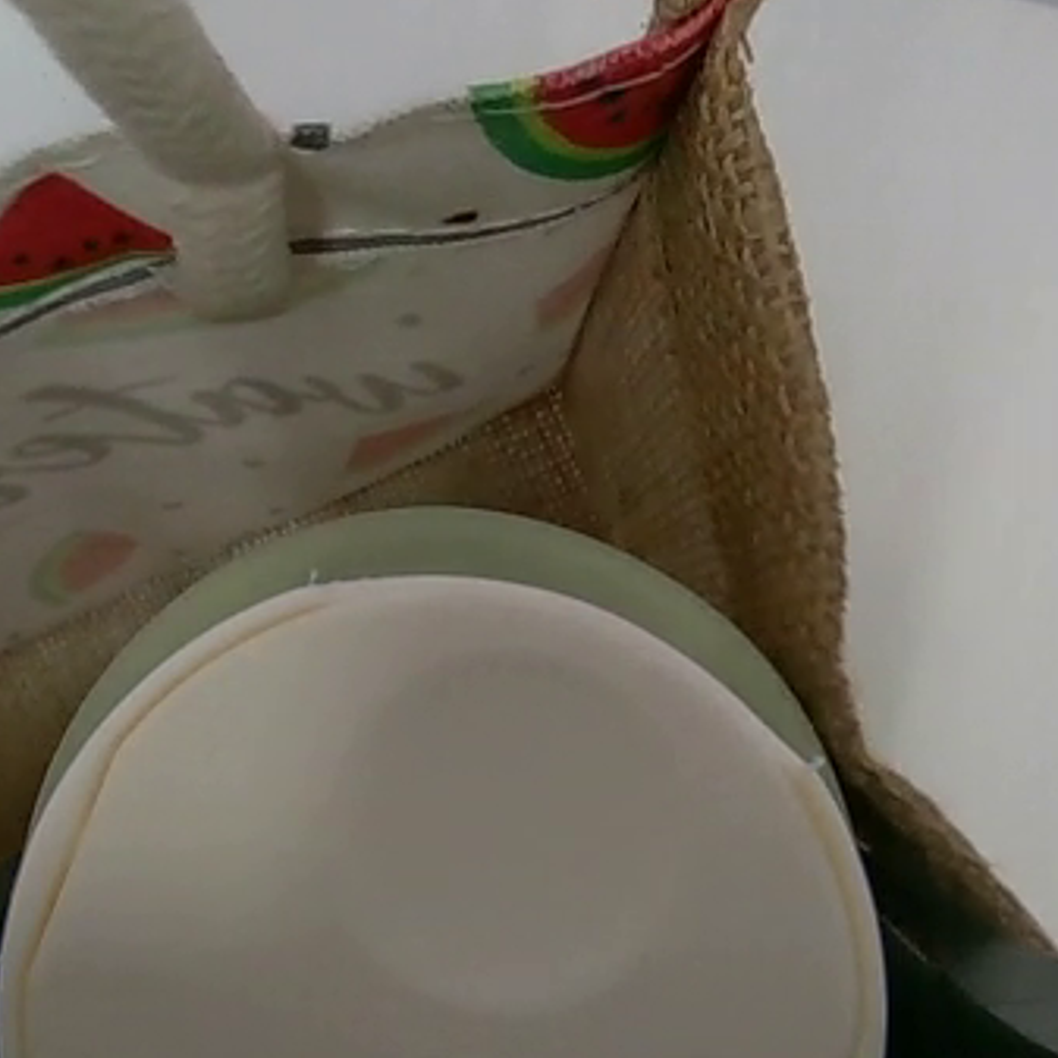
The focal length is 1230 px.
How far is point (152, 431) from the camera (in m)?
0.173
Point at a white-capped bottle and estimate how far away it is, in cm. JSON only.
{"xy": [444, 981], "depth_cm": 7.9}
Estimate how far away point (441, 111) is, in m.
0.119
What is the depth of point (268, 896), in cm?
7.9
